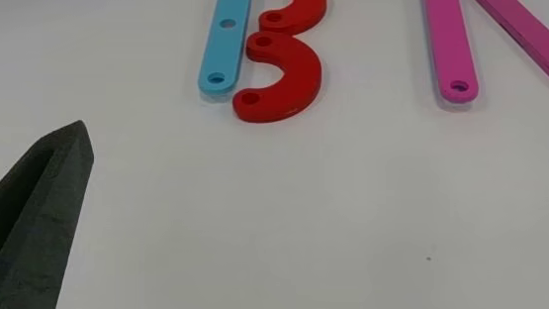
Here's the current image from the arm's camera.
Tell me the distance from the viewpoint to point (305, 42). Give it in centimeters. approx. 36.6 cm
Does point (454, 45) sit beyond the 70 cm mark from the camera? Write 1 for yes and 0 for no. 0
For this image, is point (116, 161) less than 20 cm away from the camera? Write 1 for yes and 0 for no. 0
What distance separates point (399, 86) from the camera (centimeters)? approx. 33.6 cm
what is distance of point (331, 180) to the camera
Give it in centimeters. approx. 29.4 cm
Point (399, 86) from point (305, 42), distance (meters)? approx. 0.064 m
